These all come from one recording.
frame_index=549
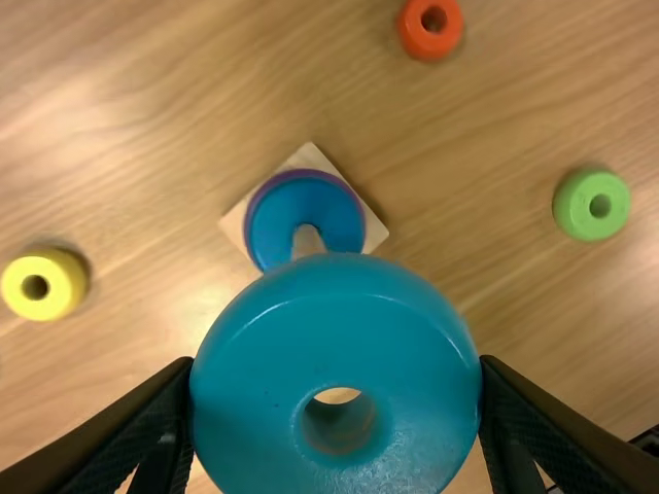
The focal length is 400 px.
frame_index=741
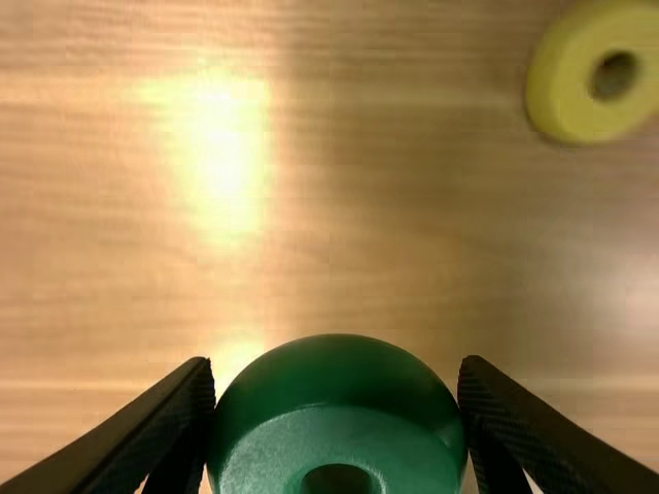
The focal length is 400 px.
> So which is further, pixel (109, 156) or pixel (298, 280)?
pixel (298, 280)
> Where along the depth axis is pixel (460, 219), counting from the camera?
184 mm
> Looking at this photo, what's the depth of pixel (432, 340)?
222 mm
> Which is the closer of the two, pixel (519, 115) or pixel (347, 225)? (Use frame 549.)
pixel (347, 225)
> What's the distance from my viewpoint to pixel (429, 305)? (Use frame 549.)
77 mm
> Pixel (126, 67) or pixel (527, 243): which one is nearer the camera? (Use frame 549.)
pixel (126, 67)
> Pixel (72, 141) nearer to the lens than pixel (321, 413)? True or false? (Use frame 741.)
false
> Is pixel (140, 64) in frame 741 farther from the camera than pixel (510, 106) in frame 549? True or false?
false
